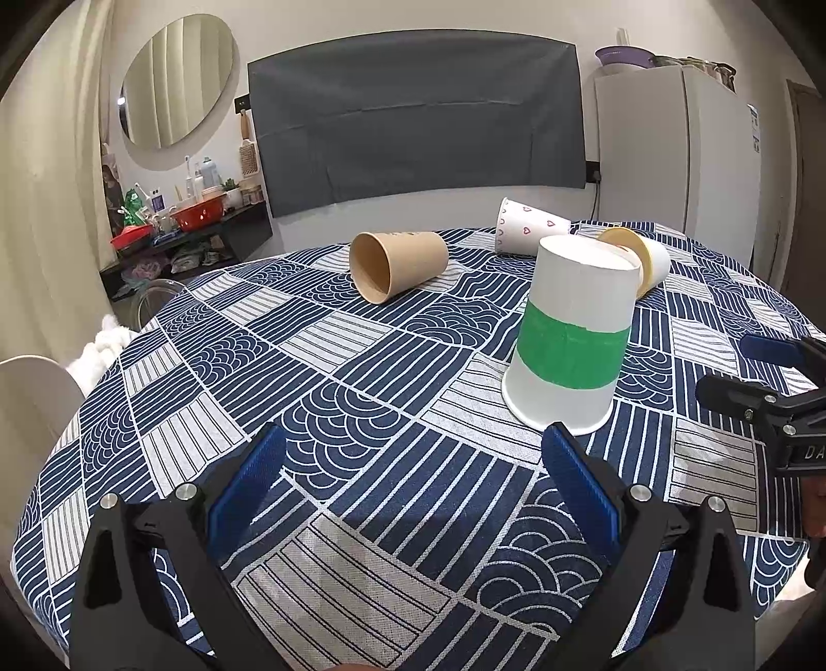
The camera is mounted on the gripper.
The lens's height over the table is 137 millimetres.
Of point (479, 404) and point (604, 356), point (604, 356) is higher.
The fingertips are 37 millimetres off the table.
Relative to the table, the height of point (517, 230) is 39 millimetres.
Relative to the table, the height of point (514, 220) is 50 millimetres.
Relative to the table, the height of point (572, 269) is 89 millimetres.
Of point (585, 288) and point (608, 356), point (608, 356) is lower.
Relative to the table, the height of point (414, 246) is 48 millimetres.
